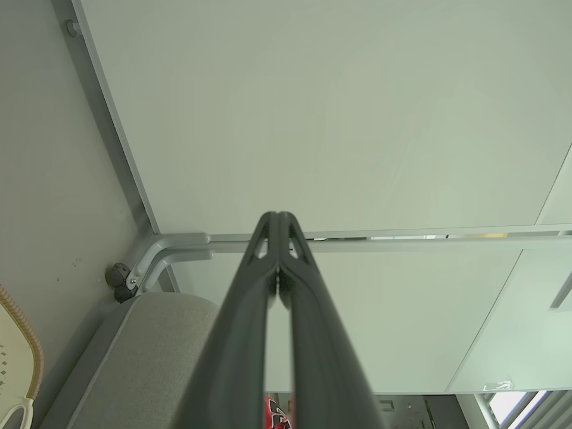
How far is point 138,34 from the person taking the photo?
0.588 m

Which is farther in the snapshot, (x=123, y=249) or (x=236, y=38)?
(x=123, y=249)

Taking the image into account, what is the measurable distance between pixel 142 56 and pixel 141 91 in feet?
0.258

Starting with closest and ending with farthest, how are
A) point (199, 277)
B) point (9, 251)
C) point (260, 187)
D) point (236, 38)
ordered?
point (9, 251), point (236, 38), point (260, 187), point (199, 277)

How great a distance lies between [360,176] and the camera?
792 mm

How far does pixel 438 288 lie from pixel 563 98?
65.3 cm

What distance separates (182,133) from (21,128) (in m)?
0.324

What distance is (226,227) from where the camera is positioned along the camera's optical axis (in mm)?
895

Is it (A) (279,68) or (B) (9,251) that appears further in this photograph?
(A) (279,68)

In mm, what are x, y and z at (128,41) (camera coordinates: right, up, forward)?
(-341, 378, 596)

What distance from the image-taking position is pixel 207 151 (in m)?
0.748

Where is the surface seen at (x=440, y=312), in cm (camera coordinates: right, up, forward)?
(57.1, -36.3, 111.4)

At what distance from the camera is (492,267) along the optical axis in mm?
982

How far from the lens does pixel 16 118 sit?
1.637ft

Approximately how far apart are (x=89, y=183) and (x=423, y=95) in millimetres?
825

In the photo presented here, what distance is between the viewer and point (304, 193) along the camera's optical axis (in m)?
0.823

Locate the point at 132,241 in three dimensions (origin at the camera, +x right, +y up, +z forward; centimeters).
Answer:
(-47.6, -8.3, 88.3)

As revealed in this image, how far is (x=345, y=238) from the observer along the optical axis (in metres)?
0.936

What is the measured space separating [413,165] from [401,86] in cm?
21.1

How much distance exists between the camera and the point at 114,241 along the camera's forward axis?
794mm

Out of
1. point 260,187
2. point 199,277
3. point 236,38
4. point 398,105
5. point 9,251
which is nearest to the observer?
point 9,251

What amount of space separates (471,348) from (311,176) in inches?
42.13
